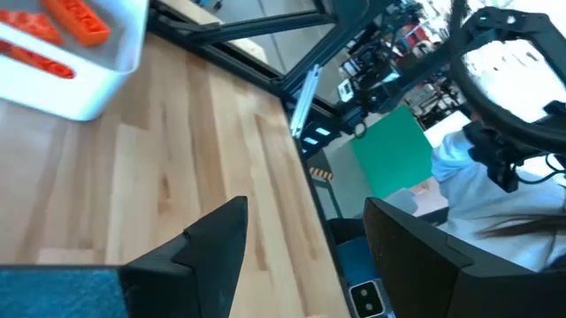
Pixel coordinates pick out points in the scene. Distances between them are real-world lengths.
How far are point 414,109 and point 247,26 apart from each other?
2.793 metres

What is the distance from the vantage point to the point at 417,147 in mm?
2539

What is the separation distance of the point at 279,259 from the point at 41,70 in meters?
0.306

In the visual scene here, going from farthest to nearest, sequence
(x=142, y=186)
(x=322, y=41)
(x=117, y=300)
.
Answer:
(x=322, y=41), (x=142, y=186), (x=117, y=300)

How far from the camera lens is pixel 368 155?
2813 millimetres

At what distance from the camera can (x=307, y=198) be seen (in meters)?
0.488

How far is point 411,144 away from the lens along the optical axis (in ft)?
8.454

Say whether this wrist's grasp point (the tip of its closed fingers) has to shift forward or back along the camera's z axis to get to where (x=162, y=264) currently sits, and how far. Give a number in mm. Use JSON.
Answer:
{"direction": "back", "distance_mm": 50}

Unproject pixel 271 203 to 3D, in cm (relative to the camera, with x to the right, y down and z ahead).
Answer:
(-1.9, 6.1, 41.8)

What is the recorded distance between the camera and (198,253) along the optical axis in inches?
2.52

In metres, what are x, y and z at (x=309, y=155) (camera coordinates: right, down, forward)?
(0.071, -0.019, 0.818)

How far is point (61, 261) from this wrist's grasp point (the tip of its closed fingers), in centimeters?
20.9

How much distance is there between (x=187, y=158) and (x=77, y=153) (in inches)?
4.53

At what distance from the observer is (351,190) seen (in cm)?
241.3

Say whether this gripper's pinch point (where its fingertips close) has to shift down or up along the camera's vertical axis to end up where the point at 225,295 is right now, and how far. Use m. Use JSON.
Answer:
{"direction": "down", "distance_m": 0.019}

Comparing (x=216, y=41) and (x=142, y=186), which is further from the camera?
(x=216, y=41)

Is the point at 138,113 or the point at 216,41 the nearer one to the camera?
the point at 138,113

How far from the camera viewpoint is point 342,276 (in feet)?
1.405

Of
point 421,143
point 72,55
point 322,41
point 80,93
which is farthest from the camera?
point 421,143

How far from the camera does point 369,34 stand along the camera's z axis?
1.897 feet

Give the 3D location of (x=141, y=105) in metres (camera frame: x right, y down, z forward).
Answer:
(-0.175, -0.069, 0.350)

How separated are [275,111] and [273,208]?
0.778 ft

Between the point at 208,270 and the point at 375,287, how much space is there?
15.07 inches

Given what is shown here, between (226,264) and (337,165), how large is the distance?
2.449 metres

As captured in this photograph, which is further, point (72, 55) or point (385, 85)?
point (385, 85)

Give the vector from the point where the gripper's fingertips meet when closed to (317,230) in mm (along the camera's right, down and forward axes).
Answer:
(41, 91, 346)

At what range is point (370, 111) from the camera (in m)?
0.745
